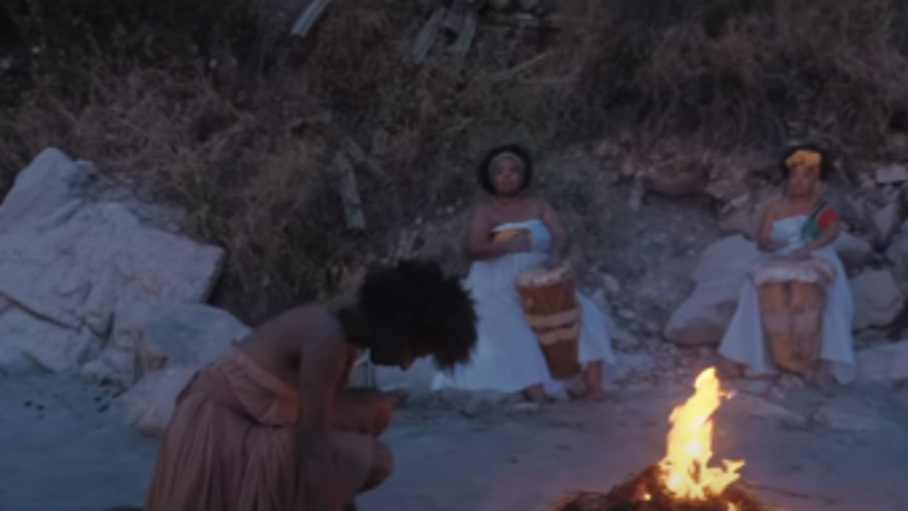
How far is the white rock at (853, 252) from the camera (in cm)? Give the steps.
Opposite edges: (841, 231), (864, 266)
Real size ≈ 28.9 cm
Size in the image = √((864 - 841)² + (266 - 231)²) = 42 px
Focal length ≈ 1350 px
Distance from the camera = focal length · real size / size in the image = 1350 · 28.9 / 42 = 928.9 cm
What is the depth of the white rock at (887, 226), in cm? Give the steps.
Opposite edges: (899, 203), (873, 242)
Real size ≈ 34.3 cm
Size in the image = √((899 - 873)² + (242 - 203)²) = 47 px
Distance from the camera = focal length · real size / size in the image = 1350 · 34.3 / 47 = 985.2 cm
